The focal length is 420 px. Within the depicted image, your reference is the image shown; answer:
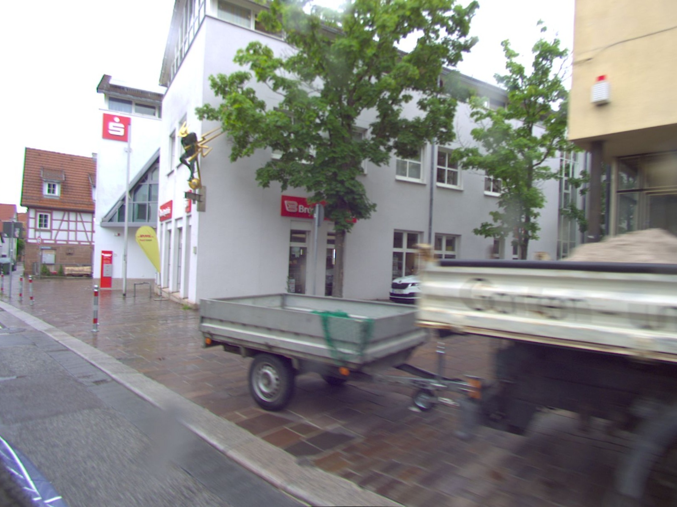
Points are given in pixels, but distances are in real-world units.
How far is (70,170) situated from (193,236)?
3276 centimetres

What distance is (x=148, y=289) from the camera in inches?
829

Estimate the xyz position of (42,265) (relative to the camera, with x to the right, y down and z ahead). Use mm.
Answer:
(-22592, 916, 33159)

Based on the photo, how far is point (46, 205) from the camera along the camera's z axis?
114 ft

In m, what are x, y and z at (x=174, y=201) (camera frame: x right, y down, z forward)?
(-6.07, -1.88, 15.86)

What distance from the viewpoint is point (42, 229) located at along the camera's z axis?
115 ft

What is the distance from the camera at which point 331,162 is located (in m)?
10.7

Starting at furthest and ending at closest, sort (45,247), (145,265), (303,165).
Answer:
(45,247) → (145,265) → (303,165)

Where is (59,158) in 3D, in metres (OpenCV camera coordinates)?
(-24.96, -8.31, 38.69)

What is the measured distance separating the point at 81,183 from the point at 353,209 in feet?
116

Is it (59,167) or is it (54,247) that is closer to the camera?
(54,247)

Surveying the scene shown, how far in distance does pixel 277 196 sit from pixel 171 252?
6.62 meters

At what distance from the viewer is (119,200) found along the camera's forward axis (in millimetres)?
20819

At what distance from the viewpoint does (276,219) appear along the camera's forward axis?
44.5 ft

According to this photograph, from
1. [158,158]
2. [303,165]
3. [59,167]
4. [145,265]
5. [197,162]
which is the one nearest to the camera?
[303,165]

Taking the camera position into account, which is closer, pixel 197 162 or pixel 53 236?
pixel 197 162

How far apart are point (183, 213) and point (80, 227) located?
27.9 meters

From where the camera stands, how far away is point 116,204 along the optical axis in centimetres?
2089

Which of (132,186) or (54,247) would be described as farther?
(54,247)

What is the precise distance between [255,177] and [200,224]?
87.7 inches

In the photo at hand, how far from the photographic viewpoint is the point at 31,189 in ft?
115

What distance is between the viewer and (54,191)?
35.8 meters

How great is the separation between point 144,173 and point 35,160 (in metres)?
24.4
